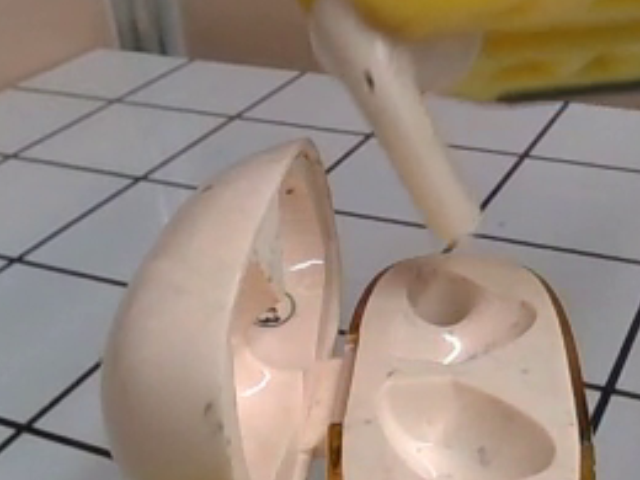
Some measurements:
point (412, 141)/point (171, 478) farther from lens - Point (412, 141).
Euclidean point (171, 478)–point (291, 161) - 1.4 inches.
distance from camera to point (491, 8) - 3.6 inches.
